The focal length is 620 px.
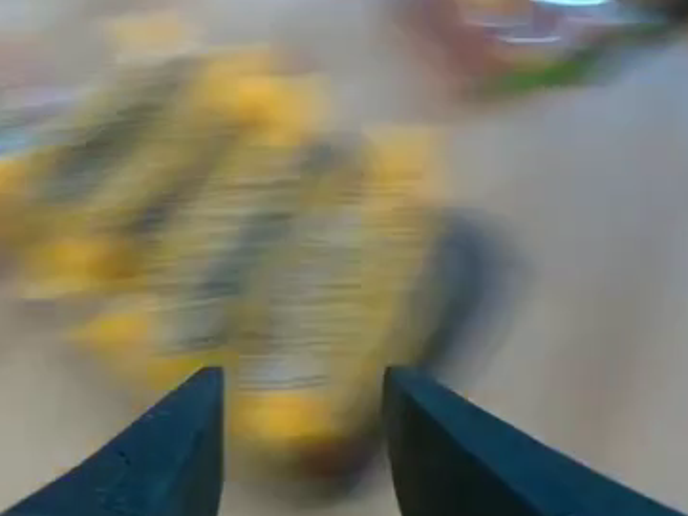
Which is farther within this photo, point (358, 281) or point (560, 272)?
point (560, 272)

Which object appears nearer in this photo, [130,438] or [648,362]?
[130,438]

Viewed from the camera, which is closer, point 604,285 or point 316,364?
point 316,364

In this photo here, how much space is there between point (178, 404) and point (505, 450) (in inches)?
1.70

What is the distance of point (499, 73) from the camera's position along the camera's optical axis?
1.375 ft

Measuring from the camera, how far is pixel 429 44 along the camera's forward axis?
45.1cm

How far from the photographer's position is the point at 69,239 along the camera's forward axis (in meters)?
0.217

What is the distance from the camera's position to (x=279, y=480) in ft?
0.929

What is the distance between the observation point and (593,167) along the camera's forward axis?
41.1 cm

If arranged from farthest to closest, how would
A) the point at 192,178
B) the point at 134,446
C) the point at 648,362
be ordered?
1. the point at 648,362
2. the point at 192,178
3. the point at 134,446

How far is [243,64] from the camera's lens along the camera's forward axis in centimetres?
27.1

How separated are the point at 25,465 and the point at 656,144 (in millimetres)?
415

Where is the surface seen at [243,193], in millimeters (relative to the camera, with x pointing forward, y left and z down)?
(235, 39, -24)

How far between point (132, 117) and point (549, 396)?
0.242m

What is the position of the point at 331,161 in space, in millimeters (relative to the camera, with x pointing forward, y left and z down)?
(258, 6, -39)

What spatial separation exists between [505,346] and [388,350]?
115mm

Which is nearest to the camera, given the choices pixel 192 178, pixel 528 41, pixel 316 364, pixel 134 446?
pixel 134 446

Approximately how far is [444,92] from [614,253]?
0.480 ft

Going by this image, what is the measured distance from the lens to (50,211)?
0.735 feet

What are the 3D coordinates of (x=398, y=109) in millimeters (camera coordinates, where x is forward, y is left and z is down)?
(416, -33, -96)

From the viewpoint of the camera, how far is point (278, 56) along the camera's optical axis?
430 mm

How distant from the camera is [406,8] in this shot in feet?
1.539

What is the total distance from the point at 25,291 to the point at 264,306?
0.539 feet
